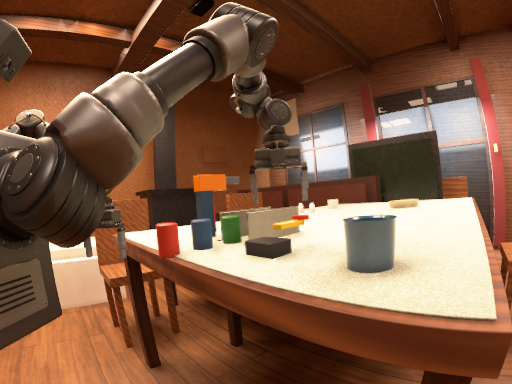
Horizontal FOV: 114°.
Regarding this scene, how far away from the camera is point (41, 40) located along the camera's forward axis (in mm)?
1982

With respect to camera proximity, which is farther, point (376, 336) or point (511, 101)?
point (511, 101)

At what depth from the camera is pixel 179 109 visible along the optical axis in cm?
396.0

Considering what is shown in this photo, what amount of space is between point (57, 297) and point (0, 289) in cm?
11.1

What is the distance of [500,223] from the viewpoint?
2.20 metres

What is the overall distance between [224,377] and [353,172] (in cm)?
245.0

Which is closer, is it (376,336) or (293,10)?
(376,336)

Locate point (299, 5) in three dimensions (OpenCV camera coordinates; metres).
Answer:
(0.463, -1.985, 2.220)

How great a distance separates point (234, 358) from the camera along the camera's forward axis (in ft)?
4.17

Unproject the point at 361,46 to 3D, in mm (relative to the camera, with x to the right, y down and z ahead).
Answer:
(1546, -2132, 3145)

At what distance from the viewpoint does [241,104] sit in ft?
1.94

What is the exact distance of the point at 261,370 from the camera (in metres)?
1.14

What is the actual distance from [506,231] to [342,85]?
342.5 centimetres

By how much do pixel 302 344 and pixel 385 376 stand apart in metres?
0.57

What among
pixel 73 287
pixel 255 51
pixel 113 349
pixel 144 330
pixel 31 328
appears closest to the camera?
pixel 31 328

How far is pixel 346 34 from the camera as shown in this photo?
286.7 cm

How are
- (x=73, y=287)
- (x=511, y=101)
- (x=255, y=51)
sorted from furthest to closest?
(x=511, y=101) > (x=73, y=287) > (x=255, y=51)

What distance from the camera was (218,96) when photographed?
14.838 ft

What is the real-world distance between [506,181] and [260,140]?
174.53 inches

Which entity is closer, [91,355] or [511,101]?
[91,355]

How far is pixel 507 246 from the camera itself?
1022 mm

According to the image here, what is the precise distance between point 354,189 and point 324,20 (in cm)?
207.4

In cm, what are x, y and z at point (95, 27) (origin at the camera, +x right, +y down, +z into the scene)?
(-176.3, -180.7, 203.9)
